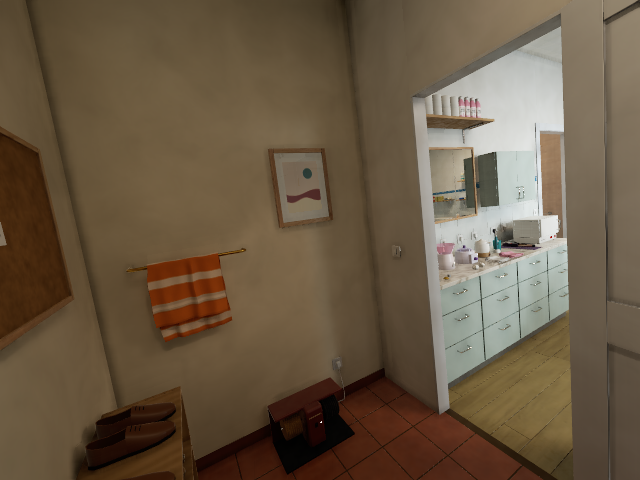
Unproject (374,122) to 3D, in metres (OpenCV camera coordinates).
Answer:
(0.392, -0.844, 1.941)

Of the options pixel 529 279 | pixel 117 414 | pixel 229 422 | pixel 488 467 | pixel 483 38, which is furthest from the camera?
pixel 529 279

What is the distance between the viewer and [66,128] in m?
1.31

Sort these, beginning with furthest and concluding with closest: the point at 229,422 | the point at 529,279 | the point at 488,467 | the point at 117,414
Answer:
the point at 529,279 → the point at 229,422 → the point at 488,467 → the point at 117,414

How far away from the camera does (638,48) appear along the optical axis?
31.36 inches

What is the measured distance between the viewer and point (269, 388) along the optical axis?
1844 millimetres

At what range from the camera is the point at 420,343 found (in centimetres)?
189.6

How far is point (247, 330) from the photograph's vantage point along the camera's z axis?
1.76 metres

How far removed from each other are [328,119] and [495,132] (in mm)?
2114

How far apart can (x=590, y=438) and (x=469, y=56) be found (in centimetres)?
172.2

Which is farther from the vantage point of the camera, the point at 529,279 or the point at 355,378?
the point at 529,279

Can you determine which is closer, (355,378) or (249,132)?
(249,132)

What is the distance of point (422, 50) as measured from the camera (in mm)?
1514

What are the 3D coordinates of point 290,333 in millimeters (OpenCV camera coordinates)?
(-208, 658, 1902)

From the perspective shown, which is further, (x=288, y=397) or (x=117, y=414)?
(x=288, y=397)

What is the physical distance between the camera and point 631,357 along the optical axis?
0.92 m

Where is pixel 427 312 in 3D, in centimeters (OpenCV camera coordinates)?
(71.4, 48.1, 179.4)

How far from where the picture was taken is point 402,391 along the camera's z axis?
2.12 m

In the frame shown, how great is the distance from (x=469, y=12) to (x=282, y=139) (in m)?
1.17

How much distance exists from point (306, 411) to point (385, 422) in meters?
0.58

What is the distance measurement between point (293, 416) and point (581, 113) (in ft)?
6.64

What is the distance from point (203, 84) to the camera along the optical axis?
1.58 metres

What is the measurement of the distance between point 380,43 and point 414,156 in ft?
2.62
